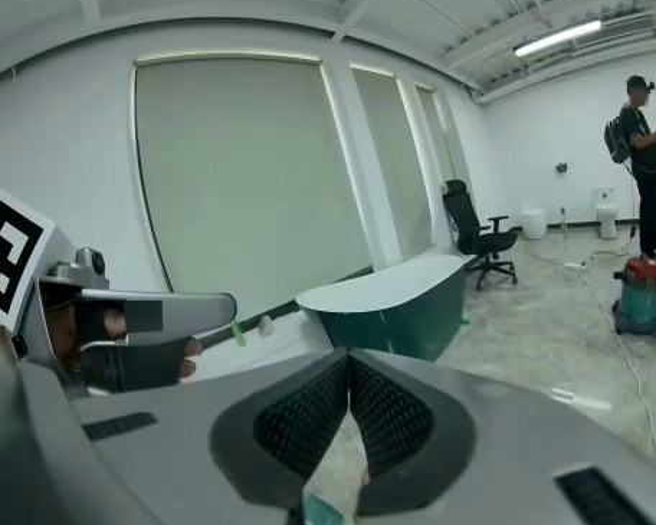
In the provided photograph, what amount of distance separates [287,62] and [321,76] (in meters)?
0.35

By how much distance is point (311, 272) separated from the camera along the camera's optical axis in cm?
174.4

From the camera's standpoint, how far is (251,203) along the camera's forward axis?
4.885ft

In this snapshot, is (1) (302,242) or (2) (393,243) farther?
(2) (393,243)

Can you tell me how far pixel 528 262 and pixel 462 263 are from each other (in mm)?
1672

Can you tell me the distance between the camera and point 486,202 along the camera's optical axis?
2835mm

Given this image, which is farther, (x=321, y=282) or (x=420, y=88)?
(x=420, y=88)

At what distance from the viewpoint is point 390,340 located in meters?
1.03

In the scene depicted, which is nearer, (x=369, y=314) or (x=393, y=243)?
(x=369, y=314)

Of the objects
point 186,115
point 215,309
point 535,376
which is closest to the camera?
point 215,309

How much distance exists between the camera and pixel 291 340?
148.0cm

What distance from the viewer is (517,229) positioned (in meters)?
3.33

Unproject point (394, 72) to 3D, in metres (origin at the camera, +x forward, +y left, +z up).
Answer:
(1.947, -0.746, 2.239)

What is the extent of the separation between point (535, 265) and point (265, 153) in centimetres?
311.1

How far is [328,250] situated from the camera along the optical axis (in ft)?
5.93

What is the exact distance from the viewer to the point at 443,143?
2.59 meters

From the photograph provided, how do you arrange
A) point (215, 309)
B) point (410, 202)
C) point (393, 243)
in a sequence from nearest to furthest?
1. point (215, 309)
2. point (393, 243)
3. point (410, 202)

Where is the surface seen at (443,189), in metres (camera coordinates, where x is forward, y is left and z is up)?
(2.223, -1.340, 0.850)

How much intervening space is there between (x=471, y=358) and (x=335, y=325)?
0.95 metres

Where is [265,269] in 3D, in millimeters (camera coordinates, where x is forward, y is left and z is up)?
(1570, 457, -54)

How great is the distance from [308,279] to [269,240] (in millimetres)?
434

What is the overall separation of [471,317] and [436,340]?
639mm

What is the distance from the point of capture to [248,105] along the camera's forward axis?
140.4 centimetres
